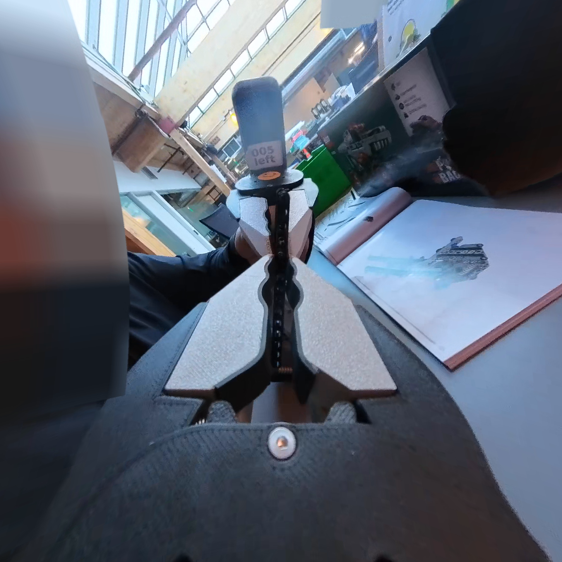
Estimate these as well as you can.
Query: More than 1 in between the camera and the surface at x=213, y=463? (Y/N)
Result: Y
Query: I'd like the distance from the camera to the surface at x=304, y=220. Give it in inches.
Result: 7.5
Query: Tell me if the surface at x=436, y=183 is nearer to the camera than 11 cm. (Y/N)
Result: N
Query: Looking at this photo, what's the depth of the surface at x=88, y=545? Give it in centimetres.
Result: 3.7
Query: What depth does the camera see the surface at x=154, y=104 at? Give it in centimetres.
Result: 470.7
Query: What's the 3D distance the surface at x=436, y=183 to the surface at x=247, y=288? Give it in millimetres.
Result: 270
